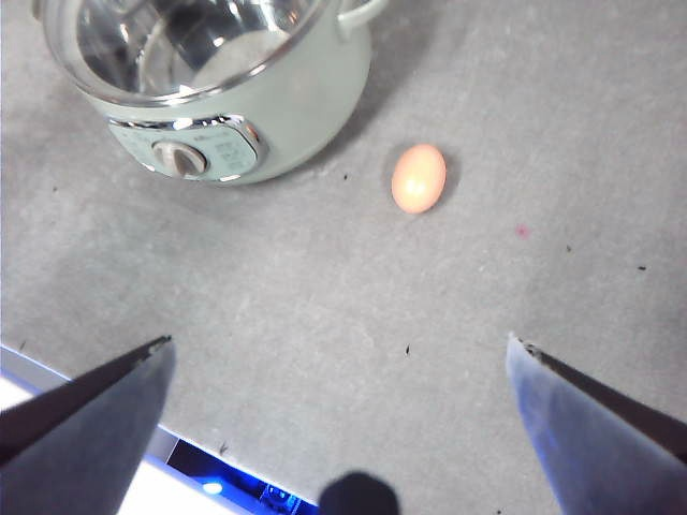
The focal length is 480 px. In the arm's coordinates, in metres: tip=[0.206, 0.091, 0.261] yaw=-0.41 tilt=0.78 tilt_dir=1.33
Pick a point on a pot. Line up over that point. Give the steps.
Pot: at (216, 97)
Spot straight below the gripper: (405, 418)
Error right in the image ~ -0.112 m
Error up in the image ~ 0.197 m
Image right, in the arm's axes = (cos(yaw), sin(yaw)) = (cos(-0.41), sin(-0.41)) = (0.917, -0.399)
Image up, in the arm's axes = (-sin(yaw), cos(yaw)) = (0.399, 0.917)
Move = error right * image right + error up * image up = -0.112 * (0.917, -0.399) + 0.197 * (0.399, 0.917) = (-0.024, 0.225) m
Target = tip + move = (0.206, 0.091) + (-0.024, 0.225) = (0.182, 0.316) m
Length of the move = sqrt((-0.024)**2 + 0.225**2) = 0.226 m
Lined up before the move (within 0.02 m)? 0.226 >= 0.02, so no
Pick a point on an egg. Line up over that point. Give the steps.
Egg: at (419, 178)
Spot straight below the gripper: (405, 418)
Error right in the image ~ 0.020 m
Error up in the image ~ 0.178 m
Image right, in the arm's axes = (cos(yaw), sin(yaw)) = (cos(-0.41), sin(-0.41)) = (0.917, -0.399)
Image up, in the arm's axes = (-sin(yaw), cos(yaw)) = (0.399, 0.917)
Move = error right * image right + error up * image up = 0.020 * (0.917, -0.399) + 0.178 * (0.399, 0.917) = (0.089, 0.155) m
Target = tip + move = (0.206, 0.091) + (0.089, 0.155) = (0.295, 0.246) m
Length of the move = sqrt(0.089**2 + 0.155**2) = 0.179 m
Lined up before the move (within 0.02 m)? 0.179 >= 0.02, so no
